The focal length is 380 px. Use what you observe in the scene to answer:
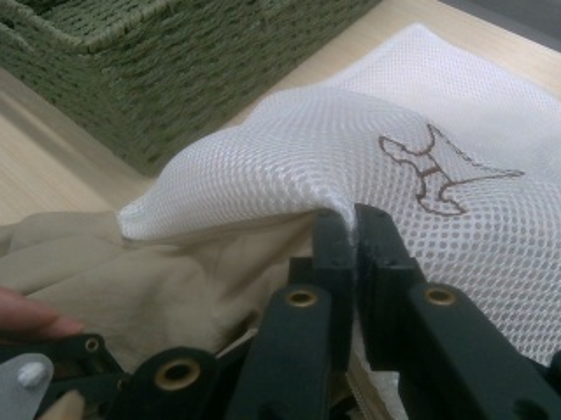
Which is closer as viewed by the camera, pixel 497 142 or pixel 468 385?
pixel 468 385

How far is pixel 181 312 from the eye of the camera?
208 millimetres

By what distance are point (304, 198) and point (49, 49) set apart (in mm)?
224

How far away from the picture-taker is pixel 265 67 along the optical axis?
0.348m

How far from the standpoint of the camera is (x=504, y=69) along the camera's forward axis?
14.41 inches

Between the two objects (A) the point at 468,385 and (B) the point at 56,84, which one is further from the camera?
(B) the point at 56,84

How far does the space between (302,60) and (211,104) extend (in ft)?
0.391

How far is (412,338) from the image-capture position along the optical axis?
2.60 inches

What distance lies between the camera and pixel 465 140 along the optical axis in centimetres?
32.1

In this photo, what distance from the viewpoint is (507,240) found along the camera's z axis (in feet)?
0.400

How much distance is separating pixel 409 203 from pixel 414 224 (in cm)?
1.0

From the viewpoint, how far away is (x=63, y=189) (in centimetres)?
31.3

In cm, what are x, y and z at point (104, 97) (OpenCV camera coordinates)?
(-11.2, -7.2, 25.3)

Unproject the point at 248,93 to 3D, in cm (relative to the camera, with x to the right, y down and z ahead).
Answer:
(-2.9, -10.6, 35.1)

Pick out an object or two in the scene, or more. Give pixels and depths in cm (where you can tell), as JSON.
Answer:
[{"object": "crumpled beige garment", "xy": [170, 282], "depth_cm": 20.9}, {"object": "green woven basket", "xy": [120, 72], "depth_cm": 24.5}, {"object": "brown dog emblem", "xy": [437, 170]}]

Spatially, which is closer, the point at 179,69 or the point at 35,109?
the point at 179,69

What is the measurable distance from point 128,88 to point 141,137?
40mm

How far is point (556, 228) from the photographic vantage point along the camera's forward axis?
13.1cm
